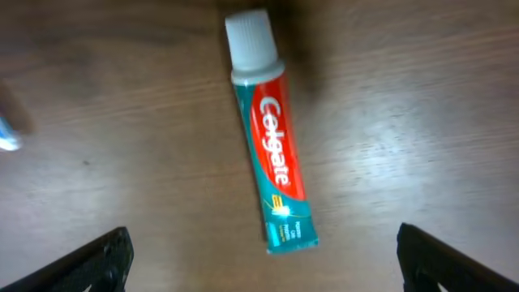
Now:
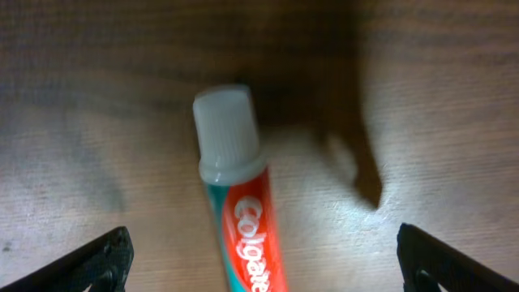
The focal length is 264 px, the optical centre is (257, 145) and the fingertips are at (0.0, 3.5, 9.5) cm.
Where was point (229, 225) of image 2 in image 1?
[255, 119]
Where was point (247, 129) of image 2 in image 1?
[267, 40]
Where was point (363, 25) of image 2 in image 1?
out of view
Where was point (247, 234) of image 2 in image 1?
[270, 128]
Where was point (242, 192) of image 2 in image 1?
[265, 92]
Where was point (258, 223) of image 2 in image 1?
[279, 120]
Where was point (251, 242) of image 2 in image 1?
[274, 136]
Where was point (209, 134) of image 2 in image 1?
[238, 44]
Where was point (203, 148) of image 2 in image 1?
[233, 58]
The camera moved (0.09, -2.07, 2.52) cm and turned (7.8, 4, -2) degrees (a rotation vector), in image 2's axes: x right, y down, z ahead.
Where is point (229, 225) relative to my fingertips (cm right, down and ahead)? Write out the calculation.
In image 1: (255, 119)
Lens distortion: small
With the camera's turn undone = (255, 119) rotated by (-7.8, -4, 2) degrees = (237, 155)
Parallax in y = 155 - 225 = -70 px
Pixels from centre = 155 - 145 = 10 px
Depth = (focal length · move down - pixels from centre · move ahead) / parallax = (264 · (-2.07) - 10 · 2.52) / (-70) = (-546.48 - 25.2) / (-70) = -571.68 / (-70) = 8.2 cm
Right of the camera = (x - centre x) · depth / focal length = (229 - 257) · 8.2 / 264 = -0.9 cm
Down from the camera = (y - centre y) · depth / focal length = (225 - 145) · 8.2 / 264 = 2.5 cm
Offset = (right, down, depth) - fingertips = (-0.9, 2.5, 8.2) - (0.0, 3.5, 9.5) = (-0.9, -1.0, -1.3) cm
Between the fingers? maybe
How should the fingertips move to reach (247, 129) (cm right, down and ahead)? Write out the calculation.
In image 1: (267, 40)
Lens distortion: small
With the camera's turn undone = (267, 40) rotated by (-7.8, -4, 2) degrees = (251, 80)
Parallax in y = 80 - 129 = -49 px
Pixels from centre = 80 - 145 = -65 px
Depth = (focal length · move down - pixels from centre · move ahead) / parallax = (264 · (-2.07) - (-65) · 2.52) / (-49) = (-546.48 - (-163.8)) / (-49) = -382.68 / (-49) = 7.8 cm
Right of the camera = (x - centre x) · depth / focal length = (247 - 257) · 7.8 / 264 = -0.3 cm
Down from the camera = (y - centre y) · depth / focal length = (129 - 145) · 7.8 / 264 = -0.5 cm
Offset = (right, down, depth) - fingertips = (-0.3, -0.5, 7.8) - (0.0, 3.5, 9.5) = (-0.3, -4.0, -1.7) cm
Between the fingers? no
